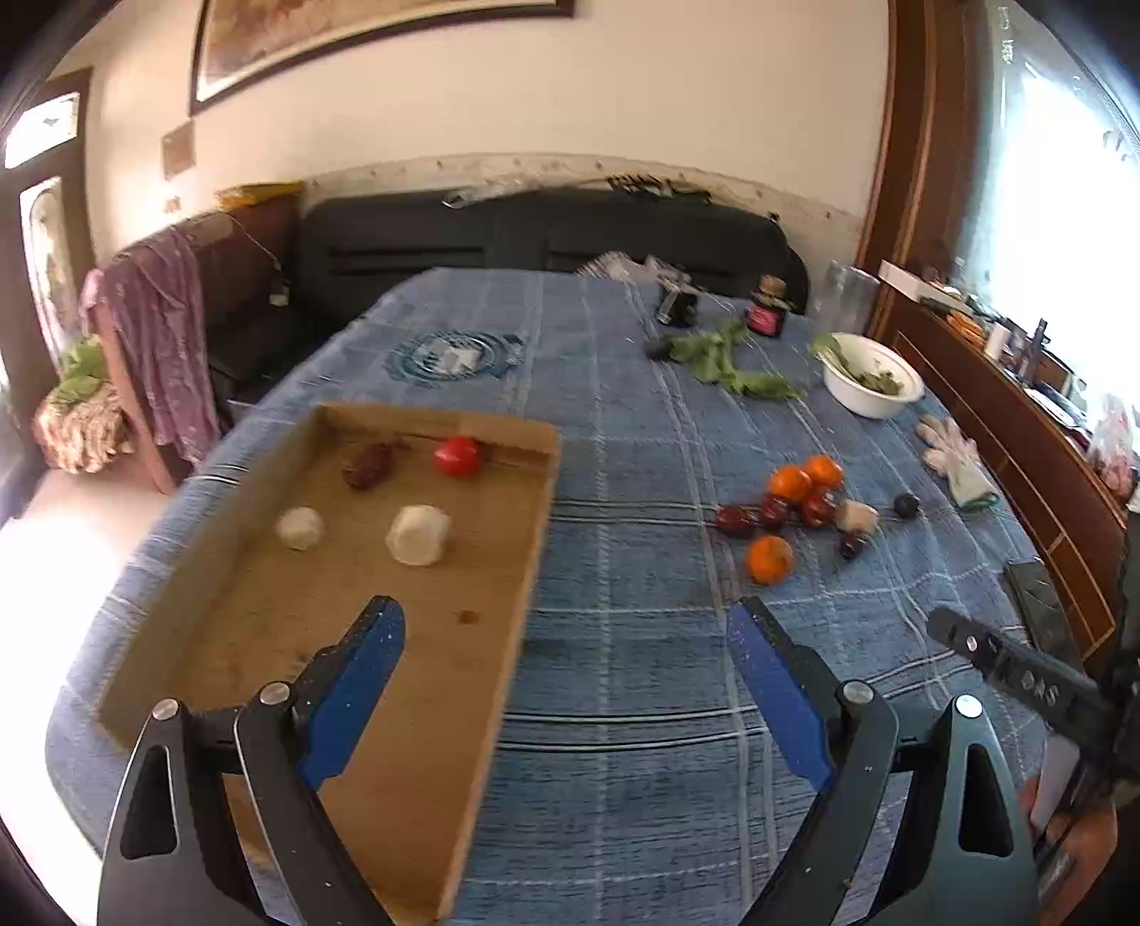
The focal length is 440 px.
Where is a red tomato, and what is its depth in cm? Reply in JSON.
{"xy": [457, 456], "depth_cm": 30.1}
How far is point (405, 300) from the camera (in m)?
0.58
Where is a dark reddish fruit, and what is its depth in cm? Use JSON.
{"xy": [369, 467], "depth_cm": 29.1}
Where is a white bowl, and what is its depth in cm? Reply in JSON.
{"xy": [871, 375], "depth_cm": 44.8}
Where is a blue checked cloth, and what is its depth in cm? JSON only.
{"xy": [641, 747], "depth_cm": 18.3}
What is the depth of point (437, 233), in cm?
124.2
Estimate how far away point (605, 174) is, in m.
1.28
